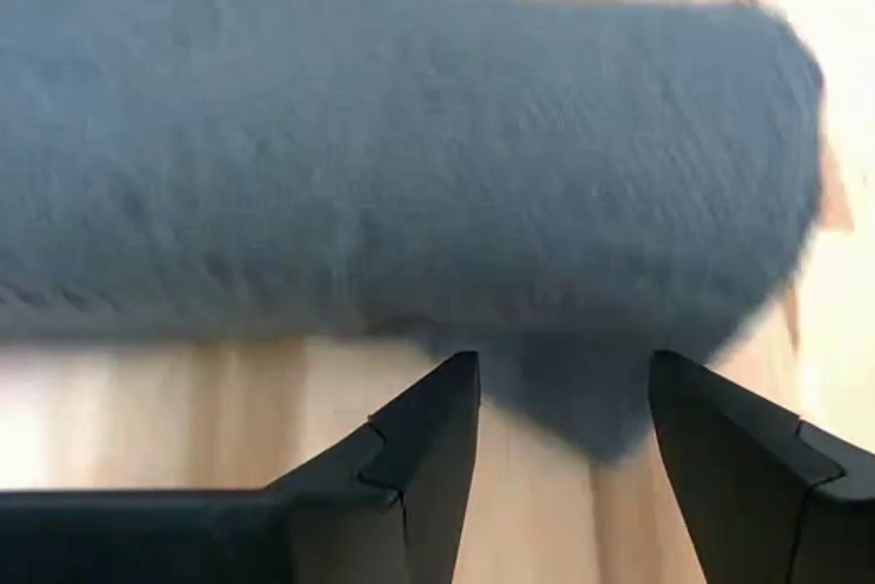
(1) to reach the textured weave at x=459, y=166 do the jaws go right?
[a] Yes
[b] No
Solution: b
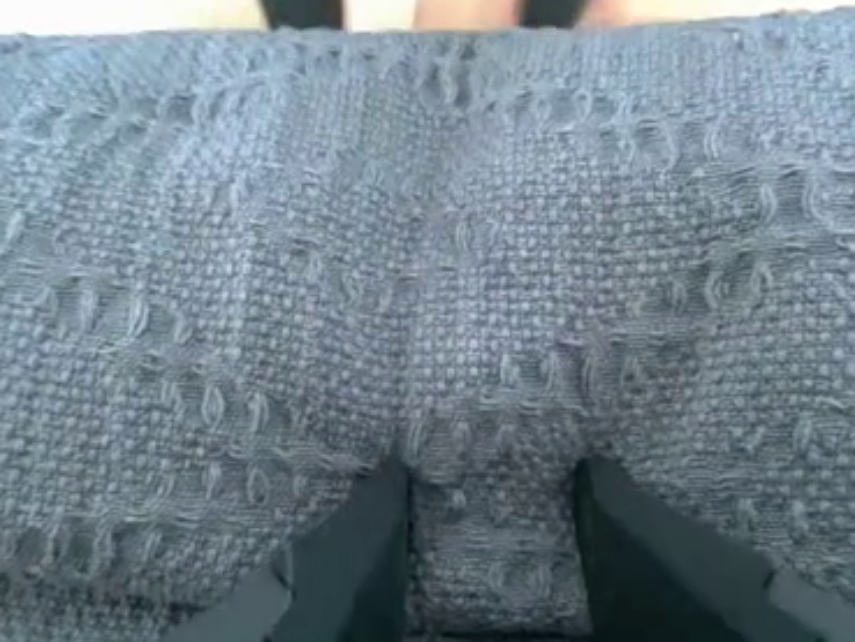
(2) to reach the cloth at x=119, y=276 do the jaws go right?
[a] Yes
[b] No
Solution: b
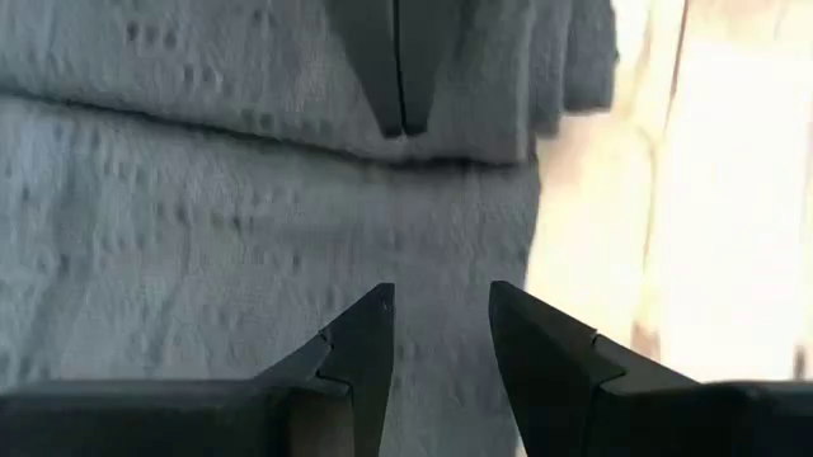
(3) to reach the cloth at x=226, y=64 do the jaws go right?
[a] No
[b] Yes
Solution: a
